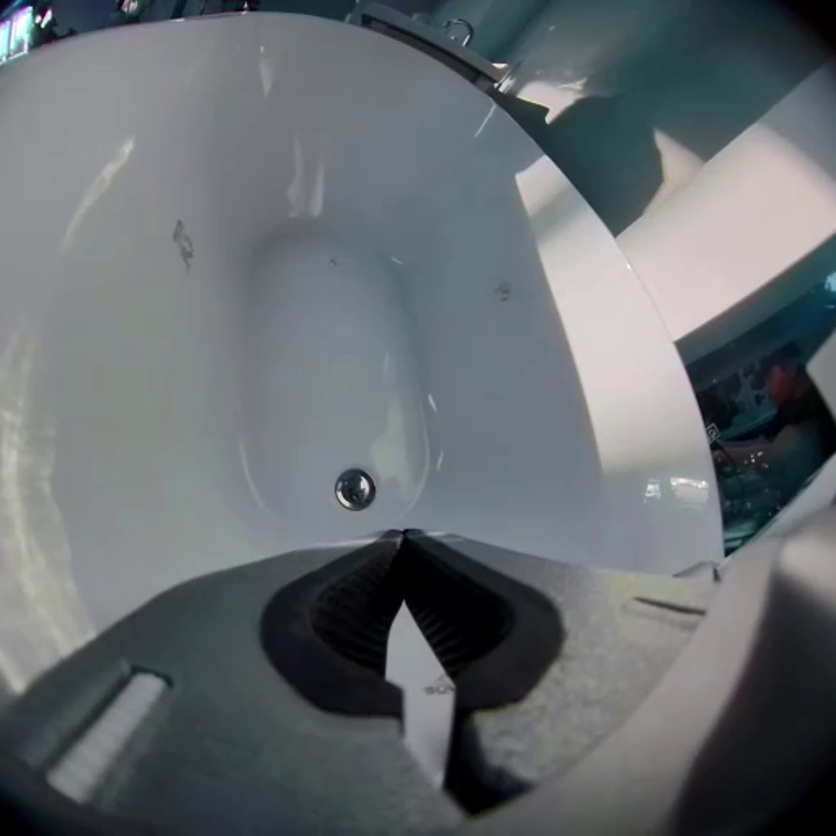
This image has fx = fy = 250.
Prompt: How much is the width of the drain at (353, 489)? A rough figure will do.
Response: roughly 3 in

